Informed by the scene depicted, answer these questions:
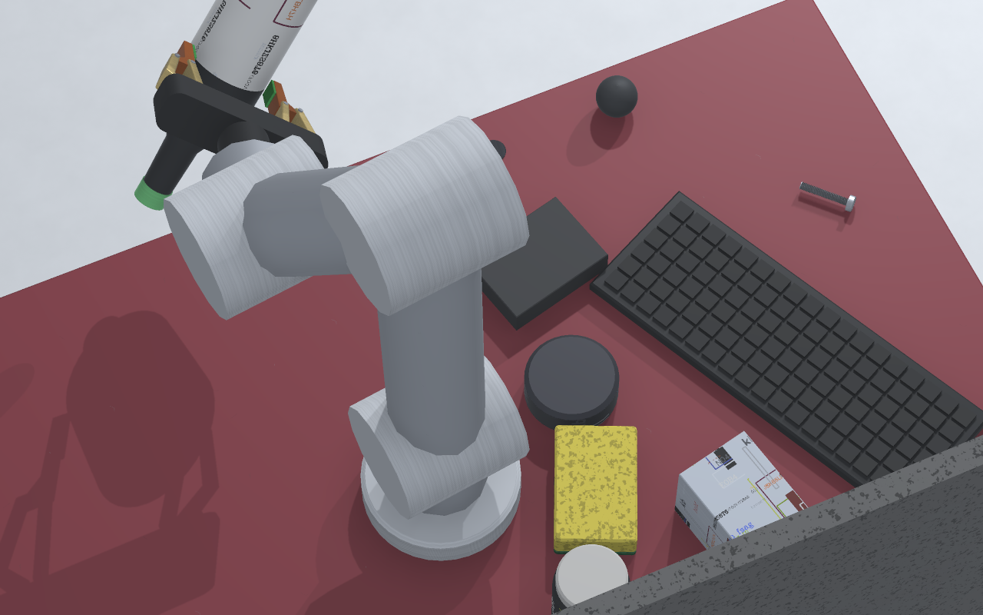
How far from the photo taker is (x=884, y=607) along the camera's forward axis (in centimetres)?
212.7

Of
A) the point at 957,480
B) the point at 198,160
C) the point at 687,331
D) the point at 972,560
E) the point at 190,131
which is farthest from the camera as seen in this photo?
the point at 198,160

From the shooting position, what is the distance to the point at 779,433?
8.218 ft

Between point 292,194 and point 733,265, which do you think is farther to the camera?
point 733,265

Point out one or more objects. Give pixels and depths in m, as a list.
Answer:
- bottle (230, 68): 2.424 m
- bolt (830, 195): 2.608 m

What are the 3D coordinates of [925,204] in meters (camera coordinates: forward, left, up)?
(2.614, -0.406, 0.097)

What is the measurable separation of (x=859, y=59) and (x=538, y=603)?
143.1 centimetres

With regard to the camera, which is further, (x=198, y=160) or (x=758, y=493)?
(x=198, y=160)

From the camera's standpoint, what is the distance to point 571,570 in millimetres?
2328

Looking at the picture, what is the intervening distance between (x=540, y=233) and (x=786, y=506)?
0.365 m

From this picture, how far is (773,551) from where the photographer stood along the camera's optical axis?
1.914 metres

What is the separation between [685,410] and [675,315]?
0.292ft

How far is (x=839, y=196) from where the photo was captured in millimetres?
2608

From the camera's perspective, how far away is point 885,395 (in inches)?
98.68

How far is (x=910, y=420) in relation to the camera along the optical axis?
2.491m

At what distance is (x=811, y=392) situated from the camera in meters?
2.505

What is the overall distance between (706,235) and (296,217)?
0.581m

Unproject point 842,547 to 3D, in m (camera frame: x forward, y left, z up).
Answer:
(1.967, -0.247, -0.169)
